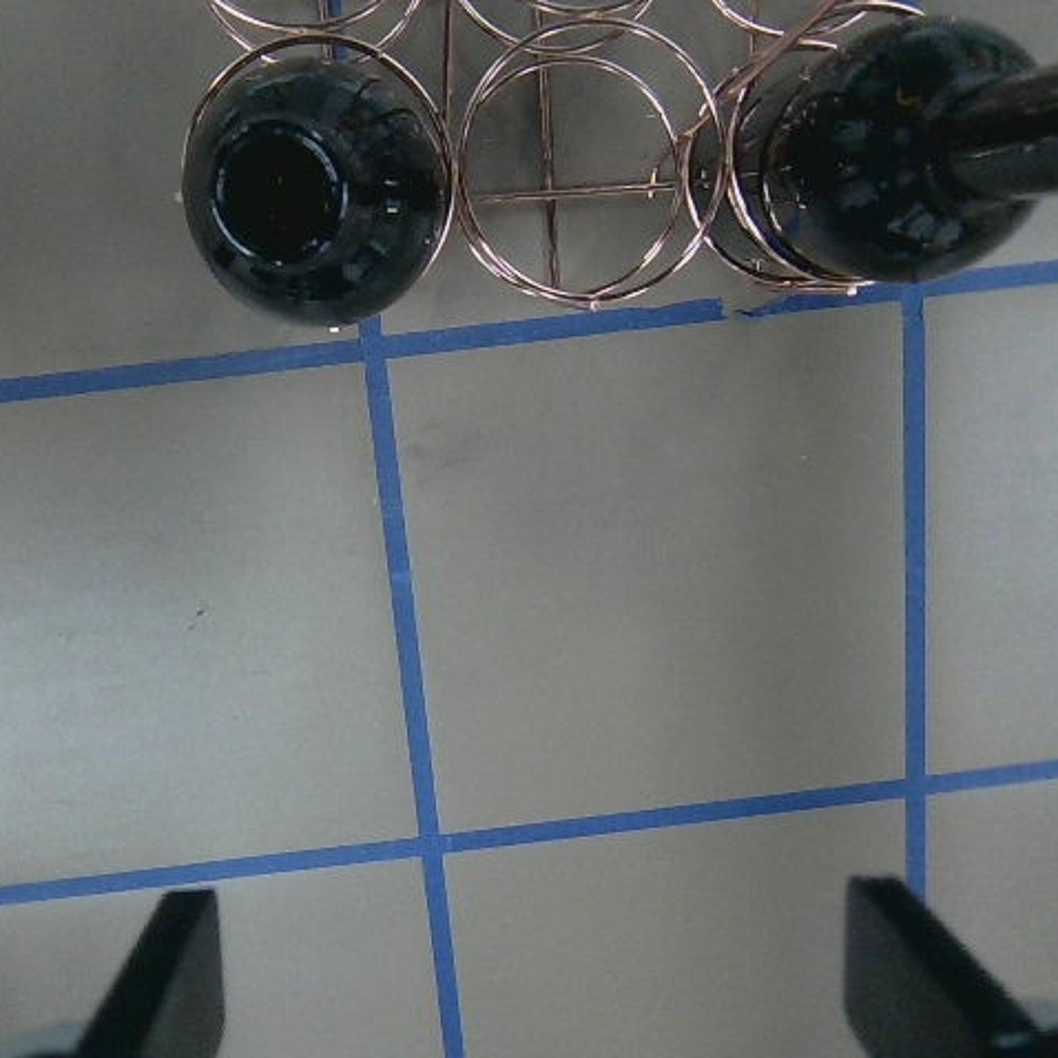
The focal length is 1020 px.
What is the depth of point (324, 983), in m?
0.510
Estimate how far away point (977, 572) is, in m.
0.476
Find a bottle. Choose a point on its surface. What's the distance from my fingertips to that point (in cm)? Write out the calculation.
Where the fingertips would meet: pixel (527, 905), depth: about 16.0 cm
Bottle: pixel (315, 160), depth: about 18.5 cm
Ahead = object depth - fingertip depth = 18.5 - 16.0 = 2.5 cm
Right of the fingertips: about -3.7 cm
Down from the fingertips: about -12.5 cm
Distance = sqrt(ahead^2 + right^2 + down^2) = sqrt(2.5^2 + (-3.7)^2 + (-12.5)^2) = 13.3 cm
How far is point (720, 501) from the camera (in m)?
0.465
